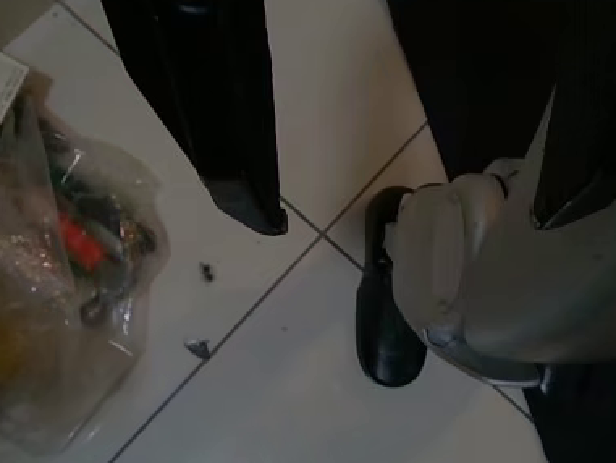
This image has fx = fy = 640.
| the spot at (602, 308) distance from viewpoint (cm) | 17.9 |
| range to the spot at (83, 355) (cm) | 52.4 |
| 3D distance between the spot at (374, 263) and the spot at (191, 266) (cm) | 17.3 |
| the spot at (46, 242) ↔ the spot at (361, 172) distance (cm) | 30.4 |
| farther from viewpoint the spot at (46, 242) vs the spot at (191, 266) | spot at (191, 266) |
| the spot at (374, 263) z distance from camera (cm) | 59.7 |
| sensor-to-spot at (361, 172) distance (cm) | 65.8 |
